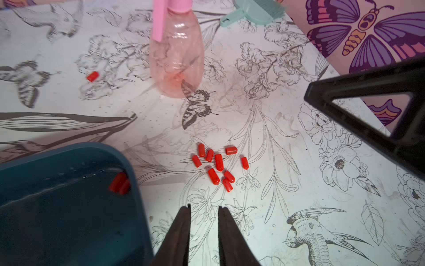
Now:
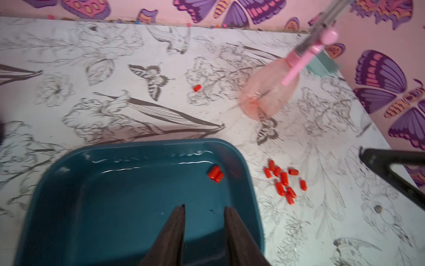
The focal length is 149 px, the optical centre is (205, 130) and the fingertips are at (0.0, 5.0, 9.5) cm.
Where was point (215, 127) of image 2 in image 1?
[122, 121]
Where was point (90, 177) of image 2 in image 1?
out of view
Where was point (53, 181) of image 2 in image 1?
out of view
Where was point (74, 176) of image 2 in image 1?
out of view
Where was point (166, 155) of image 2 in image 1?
[32, 182]
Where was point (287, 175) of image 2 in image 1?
[222, 157]
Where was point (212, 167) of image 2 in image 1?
[113, 177]
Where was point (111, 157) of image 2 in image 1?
out of view
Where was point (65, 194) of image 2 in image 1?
out of view
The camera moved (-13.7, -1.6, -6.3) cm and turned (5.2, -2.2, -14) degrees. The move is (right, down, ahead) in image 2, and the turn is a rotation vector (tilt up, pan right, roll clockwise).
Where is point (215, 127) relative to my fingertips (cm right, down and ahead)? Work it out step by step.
Same point in image 1: (122, 121)
Lens distortion: small
Corrected for the turn = (122, 121) rotated by (-5.2, 2.2, 14) degrees = (133, 116)
Shift in x = 133 - 215 = -82 px
Pixels from centre = 133 - 205 = -72 px
Depth = (focal length * move right - pixels from centre * move ahead) / shift = (149 * (-13.7) - (-72) * (-6.3)) / (-82) = (-2041.3 - 453.6) / (-82) = -2494.9 / (-82) = 30.4 cm
Right of the camera = (x - centre x) * depth / focal length = (215 - 205) * 30.4 / 149 = 2.0 cm
Down from the camera = (y - centre y) * depth / focal length = (127 - 130) * 30.4 / 149 = -0.6 cm
From the fingertips = (right, down, depth) - fingertips = (2.0, -0.6, 30.4) - (0.0, 5.0, 9.5) = (2.0, -5.6, 20.9) cm
Between the fingers? no
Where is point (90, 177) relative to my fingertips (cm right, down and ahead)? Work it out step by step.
Same point in image 1: out of view, so can't triangulate
Depth: about 21.6 cm
Right of the camera: about -16.6 cm
Down from the camera: about 6.3 cm
From the fingertips = (right, down, depth) - fingertips = (-16.6, 6.3, 21.6) - (0.0, 5.0, 9.5) = (-16.6, 1.3, 12.1) cm
Between the fingers? no
